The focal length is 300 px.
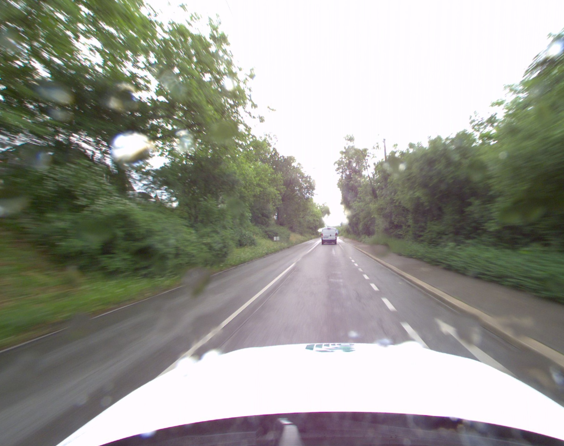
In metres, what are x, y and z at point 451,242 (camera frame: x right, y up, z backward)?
(6.61, -0.73, -10.73)

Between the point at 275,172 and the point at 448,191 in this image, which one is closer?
the point at 448,191

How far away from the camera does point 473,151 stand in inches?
375

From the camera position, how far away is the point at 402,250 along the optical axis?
1561 centimetres

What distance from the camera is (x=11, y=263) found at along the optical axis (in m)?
8.74

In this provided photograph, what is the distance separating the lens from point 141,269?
34.6ft

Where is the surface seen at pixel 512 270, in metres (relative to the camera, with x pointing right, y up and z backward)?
(5.16, -1.04, -5.96)

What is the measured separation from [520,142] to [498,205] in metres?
3.27

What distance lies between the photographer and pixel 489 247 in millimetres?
8144

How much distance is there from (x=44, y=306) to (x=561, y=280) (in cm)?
952

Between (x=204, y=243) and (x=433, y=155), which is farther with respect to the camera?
(x=204, y=243)

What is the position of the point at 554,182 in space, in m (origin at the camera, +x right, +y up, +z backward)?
(6.22, 0.92, -5.98)

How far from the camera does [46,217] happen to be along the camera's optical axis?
37.1 feet

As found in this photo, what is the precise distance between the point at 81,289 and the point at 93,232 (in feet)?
9.40

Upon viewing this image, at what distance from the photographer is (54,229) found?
1018 centimetres

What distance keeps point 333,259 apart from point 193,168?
973cm

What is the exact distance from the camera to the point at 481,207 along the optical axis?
8.76 m

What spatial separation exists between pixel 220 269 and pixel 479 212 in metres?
11.4

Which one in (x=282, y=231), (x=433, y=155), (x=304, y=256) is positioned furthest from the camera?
(x=282, y=231)

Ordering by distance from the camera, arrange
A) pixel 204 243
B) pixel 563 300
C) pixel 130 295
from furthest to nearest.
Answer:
pixel 204 243, pixel 130 295, pixel 563 300

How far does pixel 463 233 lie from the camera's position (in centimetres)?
1044

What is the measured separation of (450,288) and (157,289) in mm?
8377
